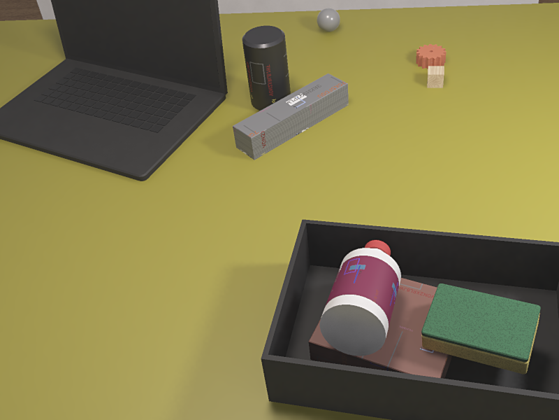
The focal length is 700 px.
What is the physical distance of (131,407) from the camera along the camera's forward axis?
0.746m

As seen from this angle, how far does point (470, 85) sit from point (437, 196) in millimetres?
277

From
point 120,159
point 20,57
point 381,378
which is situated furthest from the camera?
point 20,57

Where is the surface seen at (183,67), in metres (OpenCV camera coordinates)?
(-0.161, -0.238, 1.171)

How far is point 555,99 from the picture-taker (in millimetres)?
1082

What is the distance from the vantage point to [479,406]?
2.153 ft

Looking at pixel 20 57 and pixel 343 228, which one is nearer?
pixel 343 228

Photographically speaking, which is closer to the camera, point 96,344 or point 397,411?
point 397,411

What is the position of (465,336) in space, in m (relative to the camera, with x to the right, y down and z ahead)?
(0.184, 0.125, 0.692)

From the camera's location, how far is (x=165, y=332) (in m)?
0.817

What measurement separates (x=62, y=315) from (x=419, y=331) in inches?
16.78

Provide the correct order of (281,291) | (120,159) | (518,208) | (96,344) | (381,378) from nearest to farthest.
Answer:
(381,378) < (281,291) < (96,344) < (518,208) < (120,159)

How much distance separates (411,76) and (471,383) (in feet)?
2.132

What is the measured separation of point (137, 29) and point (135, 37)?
1.6 centimetres

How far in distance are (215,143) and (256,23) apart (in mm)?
383

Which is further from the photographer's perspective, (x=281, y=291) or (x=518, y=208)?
(x=518, y=208)

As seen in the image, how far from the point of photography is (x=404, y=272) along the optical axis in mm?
840

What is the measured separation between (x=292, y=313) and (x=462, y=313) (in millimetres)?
188

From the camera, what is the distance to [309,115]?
3.517ft

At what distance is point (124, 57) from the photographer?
122.4cm

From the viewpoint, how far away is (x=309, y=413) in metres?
0.720

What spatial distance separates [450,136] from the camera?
1037mm

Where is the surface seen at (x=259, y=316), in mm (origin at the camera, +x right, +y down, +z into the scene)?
(-23, 125, 820)
